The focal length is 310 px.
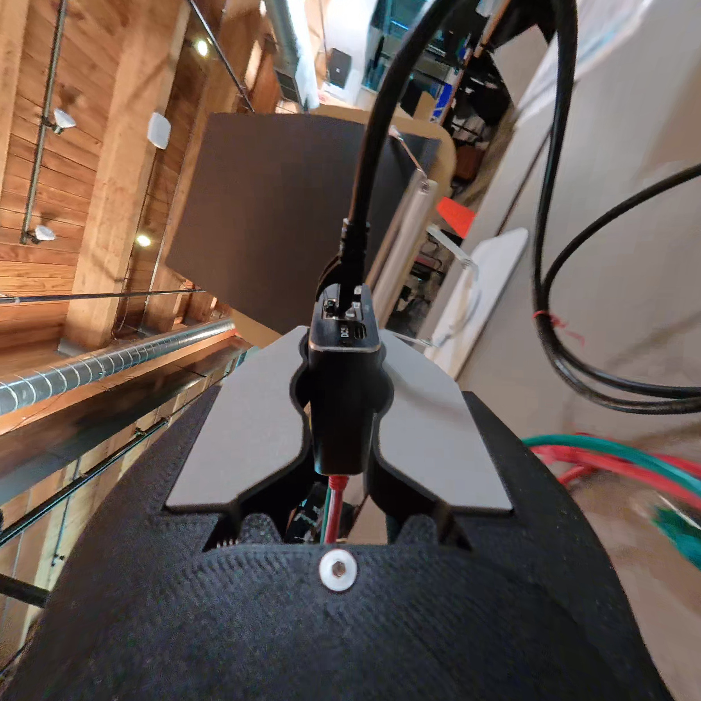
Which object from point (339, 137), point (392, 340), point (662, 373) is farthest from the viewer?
point (339, 137)

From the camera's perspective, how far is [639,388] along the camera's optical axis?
0.171m

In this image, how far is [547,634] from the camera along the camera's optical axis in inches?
1.70

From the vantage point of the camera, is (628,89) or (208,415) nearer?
(208,415)

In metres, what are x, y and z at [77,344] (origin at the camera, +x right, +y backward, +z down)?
(-2.832, -3.211, -0.064)

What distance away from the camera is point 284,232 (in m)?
0.445

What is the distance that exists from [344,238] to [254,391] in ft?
0.175

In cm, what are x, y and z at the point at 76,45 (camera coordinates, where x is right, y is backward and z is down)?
(-204.1, -234.2, -226.9)

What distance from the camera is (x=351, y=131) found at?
1.312ft

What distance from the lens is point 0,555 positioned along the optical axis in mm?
3456

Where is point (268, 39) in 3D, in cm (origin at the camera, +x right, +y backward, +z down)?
(-112.2, -432.5, -422.5)

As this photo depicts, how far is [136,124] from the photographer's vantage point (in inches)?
110.48

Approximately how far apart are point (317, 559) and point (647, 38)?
52.1 cm

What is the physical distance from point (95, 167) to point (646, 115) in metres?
3.913

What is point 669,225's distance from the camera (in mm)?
209

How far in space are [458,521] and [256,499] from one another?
41 millimetres

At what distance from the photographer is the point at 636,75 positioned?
310 mm

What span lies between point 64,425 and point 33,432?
21.4 centimetres

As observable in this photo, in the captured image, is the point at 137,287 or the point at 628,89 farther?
the point at 137,287

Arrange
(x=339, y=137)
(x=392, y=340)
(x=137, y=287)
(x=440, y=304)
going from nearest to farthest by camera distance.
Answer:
(x=392, y=340)
(x=339, y=137)
(x=440, y=304)
(x=137, y=287)

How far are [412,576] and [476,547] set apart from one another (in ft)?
0.049

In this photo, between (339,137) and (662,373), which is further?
(339,137)

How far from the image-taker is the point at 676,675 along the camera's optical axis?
0.121 metres
